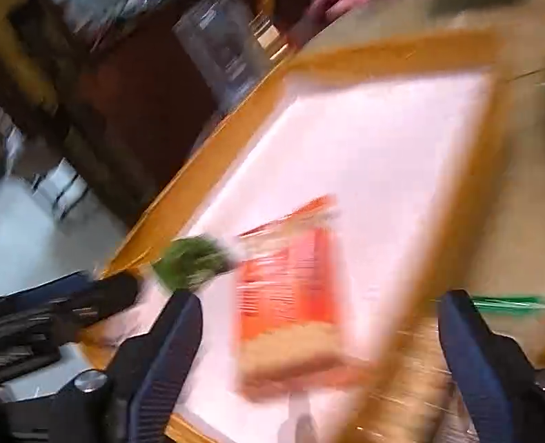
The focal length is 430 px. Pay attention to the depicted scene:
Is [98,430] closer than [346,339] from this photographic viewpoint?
Yes

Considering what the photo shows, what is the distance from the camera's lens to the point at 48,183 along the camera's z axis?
254.2 cm

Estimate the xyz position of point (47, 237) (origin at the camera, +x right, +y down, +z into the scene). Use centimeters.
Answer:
(-139.8, 12.2, 238.1)

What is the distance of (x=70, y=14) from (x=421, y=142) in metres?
1.207

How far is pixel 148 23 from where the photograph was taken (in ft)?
3.760

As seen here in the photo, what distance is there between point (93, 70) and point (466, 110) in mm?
1142

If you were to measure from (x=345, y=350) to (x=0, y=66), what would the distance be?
1309mm

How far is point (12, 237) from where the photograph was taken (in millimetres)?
2710

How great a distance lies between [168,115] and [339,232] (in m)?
1.141

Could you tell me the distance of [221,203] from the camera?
1.138 feet

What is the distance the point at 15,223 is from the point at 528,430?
3.475 meters

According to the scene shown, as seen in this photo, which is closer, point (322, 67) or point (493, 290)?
point (493, 290)

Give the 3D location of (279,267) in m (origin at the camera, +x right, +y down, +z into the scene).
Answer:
(0.004, 0.027, 0.246)

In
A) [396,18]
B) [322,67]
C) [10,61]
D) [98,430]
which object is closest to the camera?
[98,430]

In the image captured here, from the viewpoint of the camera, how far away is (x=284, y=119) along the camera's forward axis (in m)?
0.388

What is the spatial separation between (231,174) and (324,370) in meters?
0.214

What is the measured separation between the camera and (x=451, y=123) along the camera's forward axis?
265 millimetres

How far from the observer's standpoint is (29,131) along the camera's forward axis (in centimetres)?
117.9

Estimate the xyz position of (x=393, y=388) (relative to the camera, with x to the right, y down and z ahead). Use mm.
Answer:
(51, 74, 170)

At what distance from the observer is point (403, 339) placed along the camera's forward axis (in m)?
0.166

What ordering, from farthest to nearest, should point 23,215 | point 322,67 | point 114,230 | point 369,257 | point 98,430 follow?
point 23,215 > point 114,230 > point 322,67 > point 369,257 > point 98,430

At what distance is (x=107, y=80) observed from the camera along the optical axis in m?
1.149

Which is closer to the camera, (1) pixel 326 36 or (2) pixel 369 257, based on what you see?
(2) pixel 369 257
